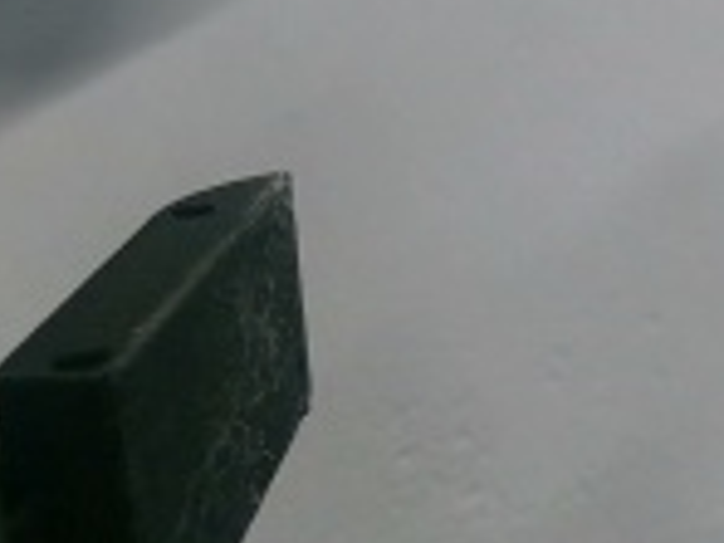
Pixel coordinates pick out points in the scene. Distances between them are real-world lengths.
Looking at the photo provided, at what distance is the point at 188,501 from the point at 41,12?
0.146 meters

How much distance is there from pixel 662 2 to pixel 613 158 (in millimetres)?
35

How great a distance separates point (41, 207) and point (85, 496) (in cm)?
12.4

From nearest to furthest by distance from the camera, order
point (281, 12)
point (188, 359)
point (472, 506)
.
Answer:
point (188, 359), point (472, 506), point (281, 12)

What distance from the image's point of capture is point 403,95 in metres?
0.194

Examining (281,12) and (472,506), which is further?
(281,12)

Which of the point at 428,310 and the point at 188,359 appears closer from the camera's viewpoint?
the point at 188,359

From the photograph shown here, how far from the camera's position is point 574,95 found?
190 mm

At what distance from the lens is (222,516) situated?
92 millimetres

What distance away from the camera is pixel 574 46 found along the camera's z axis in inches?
7.61

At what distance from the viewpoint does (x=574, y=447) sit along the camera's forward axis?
16.6 centimetres

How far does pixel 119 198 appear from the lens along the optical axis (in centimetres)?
19.3

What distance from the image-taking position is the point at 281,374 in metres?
0.106

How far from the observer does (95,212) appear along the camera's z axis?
0.193 m

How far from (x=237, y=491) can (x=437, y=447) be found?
7.8 centimetres

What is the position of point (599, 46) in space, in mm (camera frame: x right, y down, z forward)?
(44, -42, 193)

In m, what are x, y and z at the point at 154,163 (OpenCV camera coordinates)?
(-0.035, -0.019, 0.195)

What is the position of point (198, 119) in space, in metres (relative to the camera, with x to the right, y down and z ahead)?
(-0.028, -0.027, 0.197)

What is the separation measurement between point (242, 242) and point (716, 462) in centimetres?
9.8

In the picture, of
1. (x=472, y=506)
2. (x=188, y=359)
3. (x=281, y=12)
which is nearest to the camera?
(x=188, y=359)

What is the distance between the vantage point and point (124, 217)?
19.2cm

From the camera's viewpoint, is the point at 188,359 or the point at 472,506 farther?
the point at 472,506

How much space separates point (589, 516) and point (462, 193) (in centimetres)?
5.9
